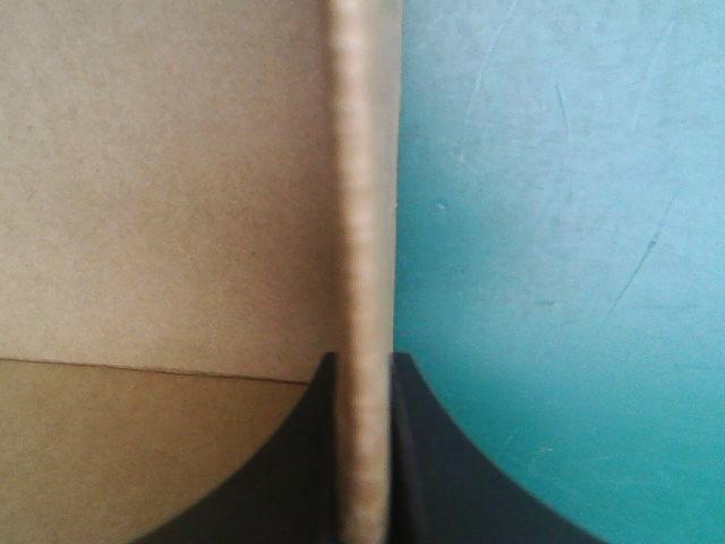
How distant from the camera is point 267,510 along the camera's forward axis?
65mm

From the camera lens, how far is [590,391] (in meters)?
0.19

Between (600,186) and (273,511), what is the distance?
14.7 centimetres

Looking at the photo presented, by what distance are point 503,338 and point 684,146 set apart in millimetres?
81

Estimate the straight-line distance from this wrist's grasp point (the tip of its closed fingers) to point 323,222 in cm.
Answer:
6.9

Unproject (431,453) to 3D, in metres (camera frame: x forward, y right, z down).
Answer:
(0.080, 0.010, 0.030)

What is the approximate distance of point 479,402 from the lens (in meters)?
0.20

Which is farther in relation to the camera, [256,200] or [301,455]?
[256,200]

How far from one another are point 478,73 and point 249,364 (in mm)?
121

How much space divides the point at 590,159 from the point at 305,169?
8.8 cm

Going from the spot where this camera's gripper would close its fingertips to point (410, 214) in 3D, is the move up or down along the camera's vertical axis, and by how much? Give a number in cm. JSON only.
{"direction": "up", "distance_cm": 4.2}

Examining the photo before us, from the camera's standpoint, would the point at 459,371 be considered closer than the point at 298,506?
No

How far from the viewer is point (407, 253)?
0.18 metres

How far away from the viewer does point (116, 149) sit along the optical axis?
0.18m

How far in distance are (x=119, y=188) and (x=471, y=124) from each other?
114 mm

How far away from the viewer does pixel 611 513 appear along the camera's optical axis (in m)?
0.20

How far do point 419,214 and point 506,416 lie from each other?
0.255 ft

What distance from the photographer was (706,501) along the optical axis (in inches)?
7.81

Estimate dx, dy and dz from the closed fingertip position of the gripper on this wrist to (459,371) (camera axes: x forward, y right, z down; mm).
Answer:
(70, 32, 11)

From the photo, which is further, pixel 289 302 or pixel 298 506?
pixel 289 302

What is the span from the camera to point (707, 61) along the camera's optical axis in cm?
16.4

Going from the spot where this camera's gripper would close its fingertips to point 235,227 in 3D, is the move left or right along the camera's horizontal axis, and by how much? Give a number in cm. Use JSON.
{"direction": "left", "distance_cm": 4.2}

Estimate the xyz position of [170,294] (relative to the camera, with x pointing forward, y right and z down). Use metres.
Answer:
(0.190, -0.065, 0.016)

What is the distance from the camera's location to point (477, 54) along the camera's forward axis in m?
0.17

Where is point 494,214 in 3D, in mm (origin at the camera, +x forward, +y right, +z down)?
(179, 42, -10)
